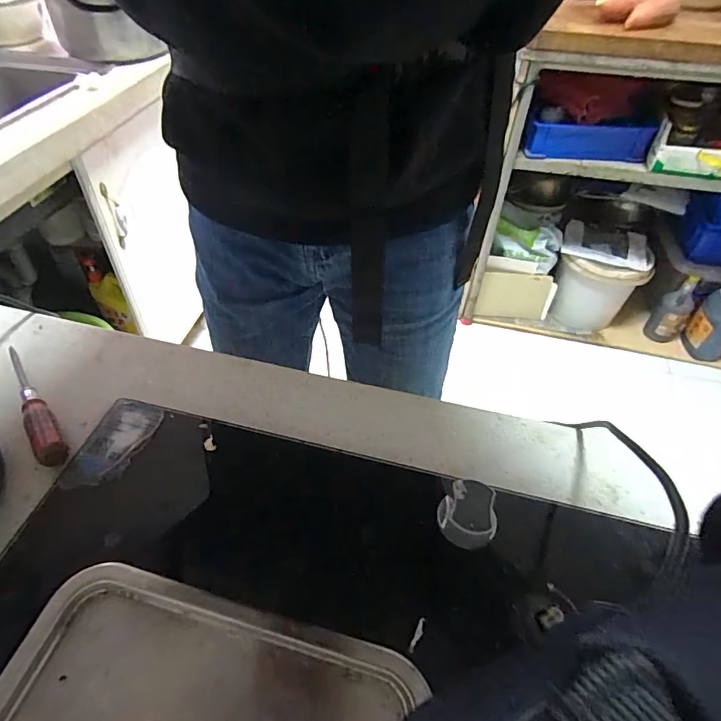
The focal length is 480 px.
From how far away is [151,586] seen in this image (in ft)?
0.912

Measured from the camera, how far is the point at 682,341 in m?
1.537

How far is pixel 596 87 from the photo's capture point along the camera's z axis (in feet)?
4.074

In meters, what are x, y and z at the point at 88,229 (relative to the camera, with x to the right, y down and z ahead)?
(-0.665, -0.318, 1.138)

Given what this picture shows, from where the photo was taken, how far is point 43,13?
105.5cm

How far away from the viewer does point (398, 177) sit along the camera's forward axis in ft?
1.350

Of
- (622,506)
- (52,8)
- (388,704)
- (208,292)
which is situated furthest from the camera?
(52,8)

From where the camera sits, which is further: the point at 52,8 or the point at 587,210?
the point at 587,210

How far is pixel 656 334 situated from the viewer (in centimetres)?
155.4

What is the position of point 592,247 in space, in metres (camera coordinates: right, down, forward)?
(0.670, -0.328, 1.447)

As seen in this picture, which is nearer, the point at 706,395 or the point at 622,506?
the point at 622,506

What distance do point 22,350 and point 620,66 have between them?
1.205m

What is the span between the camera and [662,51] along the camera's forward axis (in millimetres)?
1005

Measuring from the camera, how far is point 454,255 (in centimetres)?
52.7

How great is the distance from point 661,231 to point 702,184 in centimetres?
32.2

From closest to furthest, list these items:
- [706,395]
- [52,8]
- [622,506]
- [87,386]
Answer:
[622,506], [87,386], [52,8], [706,395]

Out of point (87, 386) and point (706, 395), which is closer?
point (87, 386)

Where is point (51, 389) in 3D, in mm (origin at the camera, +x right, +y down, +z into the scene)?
(-258, 24, 385)

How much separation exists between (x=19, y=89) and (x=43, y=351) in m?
0.982

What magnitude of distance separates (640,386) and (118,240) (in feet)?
5.190

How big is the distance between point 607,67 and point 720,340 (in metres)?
0.872

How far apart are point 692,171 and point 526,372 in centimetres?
94.6

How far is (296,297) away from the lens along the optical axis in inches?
22.51
